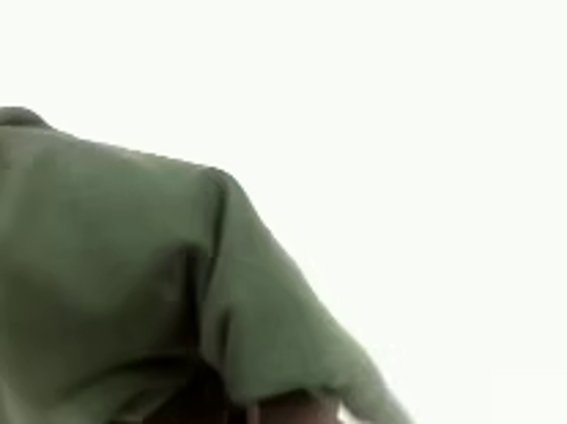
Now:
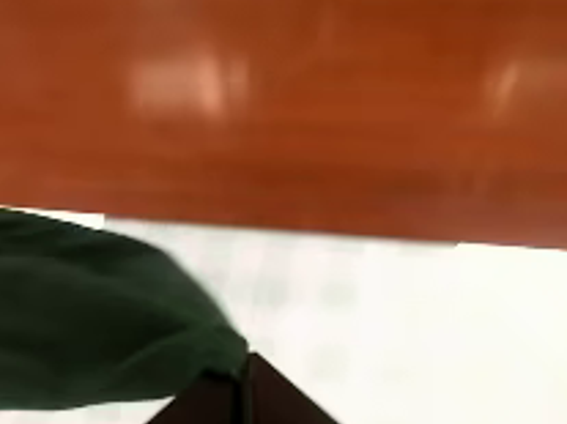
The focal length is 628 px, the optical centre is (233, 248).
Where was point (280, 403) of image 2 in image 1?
on the gripper
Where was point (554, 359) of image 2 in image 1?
out of view
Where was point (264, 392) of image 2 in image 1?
on the gripper
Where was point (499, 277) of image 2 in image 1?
out of view
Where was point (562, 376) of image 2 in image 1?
out of view
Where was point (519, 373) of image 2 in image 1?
out of view
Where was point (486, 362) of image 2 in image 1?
out of view
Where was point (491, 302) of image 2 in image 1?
out of view
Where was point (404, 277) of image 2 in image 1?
out of view
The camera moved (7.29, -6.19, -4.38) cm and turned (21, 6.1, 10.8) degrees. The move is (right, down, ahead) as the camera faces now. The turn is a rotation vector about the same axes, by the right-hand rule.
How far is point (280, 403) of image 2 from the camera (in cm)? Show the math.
Match in image 1: it moves with the camera, so can't triangulate
Depth ≈ 15.3 cm
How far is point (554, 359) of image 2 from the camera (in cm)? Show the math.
Match in image 1: out of view, so can't triangulate
Depth ≈ 64.0 cm
